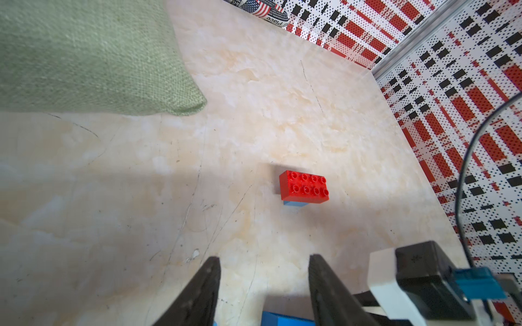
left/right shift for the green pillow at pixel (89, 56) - Left: 9.5 cm.
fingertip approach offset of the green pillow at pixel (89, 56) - 5.1 cm.
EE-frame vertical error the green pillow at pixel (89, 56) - Up: 9.1 cm.
